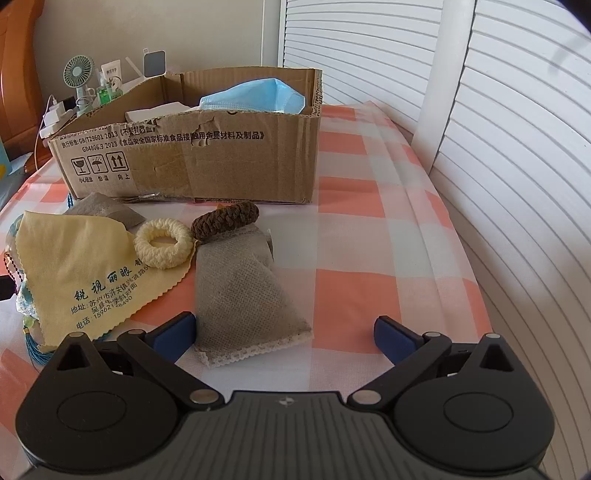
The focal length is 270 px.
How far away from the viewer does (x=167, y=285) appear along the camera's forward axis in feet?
0.544

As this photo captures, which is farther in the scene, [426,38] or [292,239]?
[426,38]

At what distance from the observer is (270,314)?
137 millimetres

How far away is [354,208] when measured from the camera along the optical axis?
222 mm

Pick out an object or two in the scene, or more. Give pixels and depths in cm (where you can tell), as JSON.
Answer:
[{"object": "brown crocheted scrunchie", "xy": [225, 221], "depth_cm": 17.0}, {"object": "blue face mask", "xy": [254, 97], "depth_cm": 28.4}, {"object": "folded white cloth", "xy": [154, 110], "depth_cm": 31.5}, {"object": "open cardboard box", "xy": [192, 162], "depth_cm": 19.2}, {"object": "grey mesh sachet", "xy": [244, 292]}, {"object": "cream crocheted scrunchie", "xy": [164, 243], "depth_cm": 18.2}]

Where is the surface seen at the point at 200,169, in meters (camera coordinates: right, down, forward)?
(-0.068, -0.064, 0.196)

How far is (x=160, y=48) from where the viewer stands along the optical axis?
2.212 feet

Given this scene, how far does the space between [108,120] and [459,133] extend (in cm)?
42.6

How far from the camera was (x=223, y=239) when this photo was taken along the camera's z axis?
0.169 meters

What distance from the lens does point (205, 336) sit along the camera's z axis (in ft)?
0.439

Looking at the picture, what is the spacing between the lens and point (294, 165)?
0.626 feet

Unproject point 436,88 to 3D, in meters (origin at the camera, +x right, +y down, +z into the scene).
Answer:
(0.189, -0.212, 0.268)

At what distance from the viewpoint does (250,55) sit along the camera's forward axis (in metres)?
0.807

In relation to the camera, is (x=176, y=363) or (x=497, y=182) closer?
(x=176, y=363)

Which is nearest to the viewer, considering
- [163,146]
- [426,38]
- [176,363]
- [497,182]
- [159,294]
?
[176,363]

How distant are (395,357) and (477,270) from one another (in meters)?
0.267

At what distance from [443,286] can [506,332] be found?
0.631ft

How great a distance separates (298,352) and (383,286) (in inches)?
2.79
